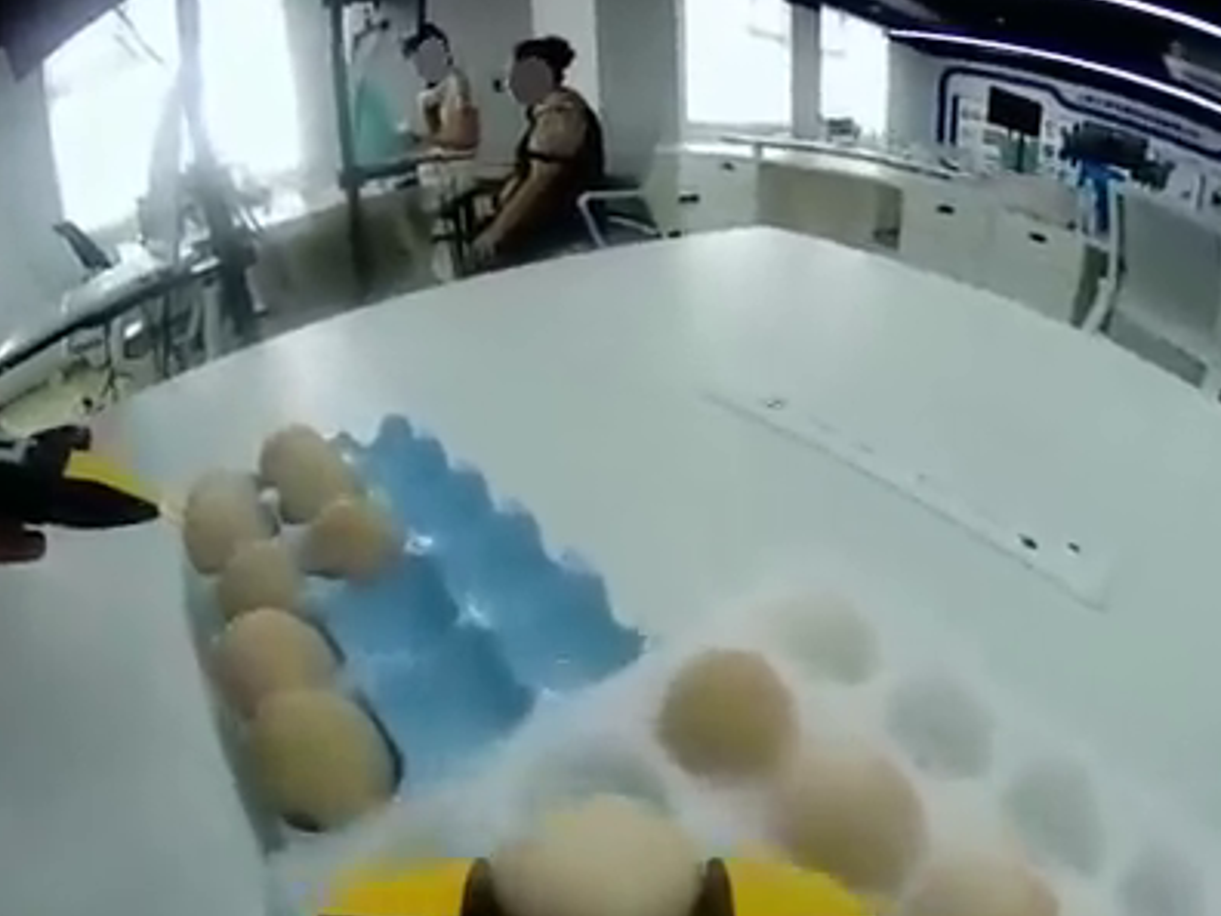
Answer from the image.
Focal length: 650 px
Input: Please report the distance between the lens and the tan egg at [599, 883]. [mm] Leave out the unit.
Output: 97
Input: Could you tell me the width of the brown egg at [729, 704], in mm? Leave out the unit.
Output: 41
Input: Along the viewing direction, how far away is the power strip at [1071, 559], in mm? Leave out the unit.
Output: 298
